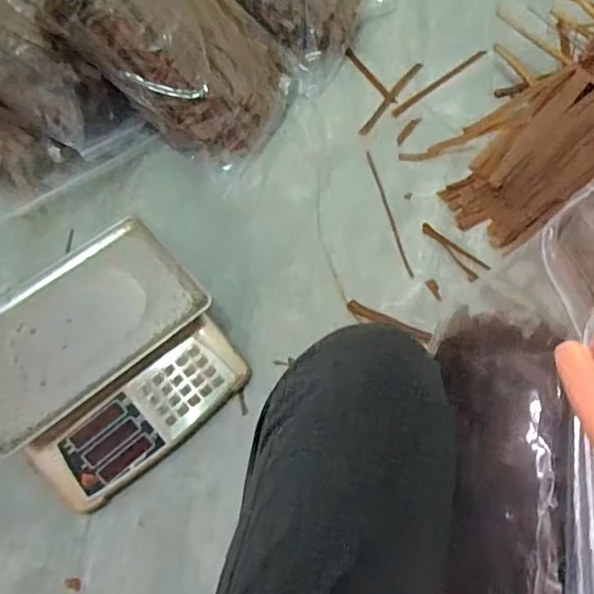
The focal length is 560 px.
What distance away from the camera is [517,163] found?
3.317 ft

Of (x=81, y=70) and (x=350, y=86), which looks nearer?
(x=81, y=70)

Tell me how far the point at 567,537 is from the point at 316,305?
665 mm

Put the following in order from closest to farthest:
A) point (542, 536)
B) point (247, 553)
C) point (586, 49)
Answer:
point (542, 536), point (247, 553), point (586, 49)

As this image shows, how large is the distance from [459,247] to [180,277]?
18.95 inches

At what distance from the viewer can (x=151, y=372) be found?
88.3cm

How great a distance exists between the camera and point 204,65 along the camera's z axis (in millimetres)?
1056

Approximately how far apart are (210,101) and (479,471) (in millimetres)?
864

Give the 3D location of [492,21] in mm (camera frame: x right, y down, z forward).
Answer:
(462, -652, 1203)

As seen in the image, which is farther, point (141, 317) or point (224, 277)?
point (224, 277)

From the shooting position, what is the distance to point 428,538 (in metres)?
0.438

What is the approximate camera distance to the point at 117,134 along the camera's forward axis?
1141 mm

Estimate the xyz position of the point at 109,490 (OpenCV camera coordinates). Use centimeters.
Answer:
(-25.5, 26.7, 86.5)

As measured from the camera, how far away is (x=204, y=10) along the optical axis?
105.3cm

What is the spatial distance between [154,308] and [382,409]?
0.554 m

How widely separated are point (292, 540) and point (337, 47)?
3.559ft

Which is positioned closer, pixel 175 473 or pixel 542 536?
pixel 542 536

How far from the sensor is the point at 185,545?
86.4cm

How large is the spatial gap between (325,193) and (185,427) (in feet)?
1.613

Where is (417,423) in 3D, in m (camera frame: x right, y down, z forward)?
(0.096, 0.098, 0.438)

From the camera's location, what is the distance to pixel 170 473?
886mm

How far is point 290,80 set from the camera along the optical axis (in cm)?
121.1

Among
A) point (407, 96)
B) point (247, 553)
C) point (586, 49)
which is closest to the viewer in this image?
point (247, 553)
